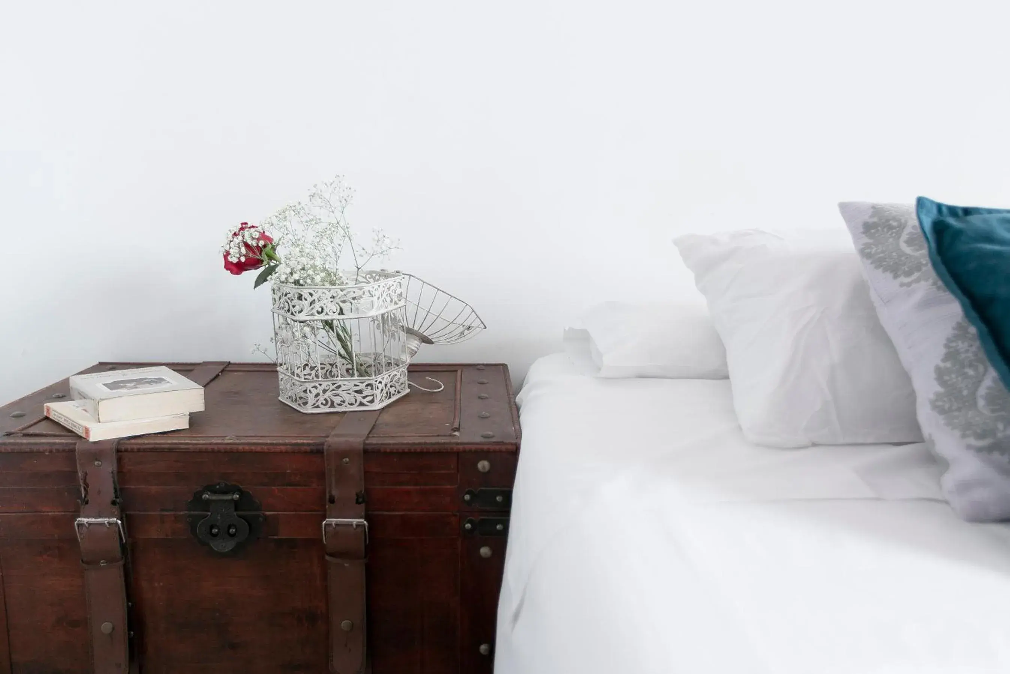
> What's the grasp width for the metal latch on trunk?
around 0.3 feet
> If you measured the stacked book at column 126, row 402 with a tape, what would you get along its longest side?
around 0.7 feet
